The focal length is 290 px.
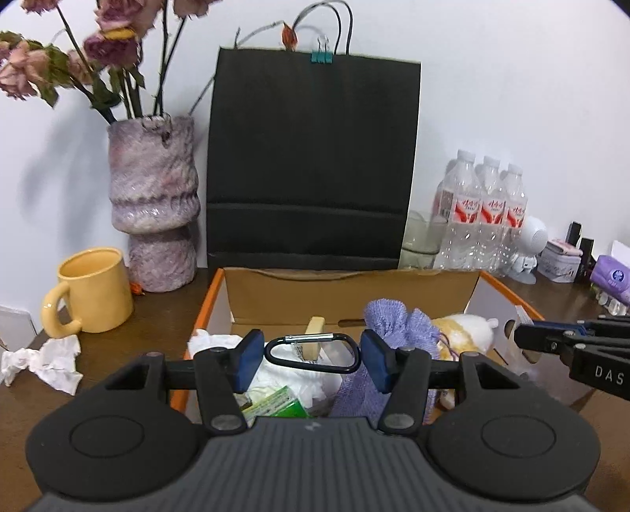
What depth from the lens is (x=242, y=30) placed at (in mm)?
339

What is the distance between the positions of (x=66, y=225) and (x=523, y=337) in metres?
0.700

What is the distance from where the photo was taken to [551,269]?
51.1 cm

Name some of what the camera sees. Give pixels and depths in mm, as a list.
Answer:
- plain white wall (512, 99): 410 mm
- cardboard box (354, 294): 333 mm
- black carabiner (313, 353): 205 mm

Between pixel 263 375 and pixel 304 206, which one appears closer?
pixel 263 375

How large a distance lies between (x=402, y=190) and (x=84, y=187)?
535mm

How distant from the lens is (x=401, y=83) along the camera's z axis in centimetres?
29.7

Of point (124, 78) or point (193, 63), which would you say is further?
point (193, 63)

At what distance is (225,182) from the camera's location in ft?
1.094

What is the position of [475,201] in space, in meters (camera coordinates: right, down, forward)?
(0.273, -0.104, 0.435)

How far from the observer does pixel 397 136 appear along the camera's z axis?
0.323 metres

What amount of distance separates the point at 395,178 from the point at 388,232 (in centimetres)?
7.1

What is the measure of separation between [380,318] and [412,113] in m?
0.253

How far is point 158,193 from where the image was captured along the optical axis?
316mm

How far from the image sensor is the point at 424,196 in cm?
48.5

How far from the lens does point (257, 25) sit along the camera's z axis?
338 mm

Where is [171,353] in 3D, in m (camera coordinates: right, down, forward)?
(-0.148, 0.094, 0.275)

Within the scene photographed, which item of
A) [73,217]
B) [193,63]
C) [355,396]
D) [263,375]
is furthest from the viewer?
[73,217]
